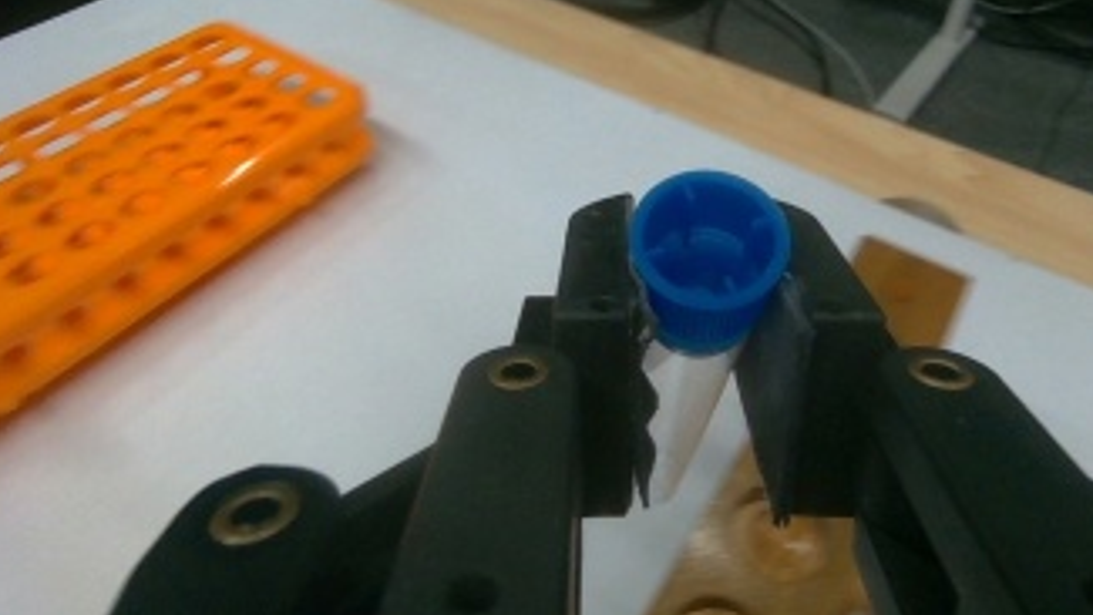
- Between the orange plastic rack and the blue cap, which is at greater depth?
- The orange plastic rack.
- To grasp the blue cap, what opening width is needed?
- 1.9 cm.
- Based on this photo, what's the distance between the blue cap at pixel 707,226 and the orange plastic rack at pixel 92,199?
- 30.5 cm.
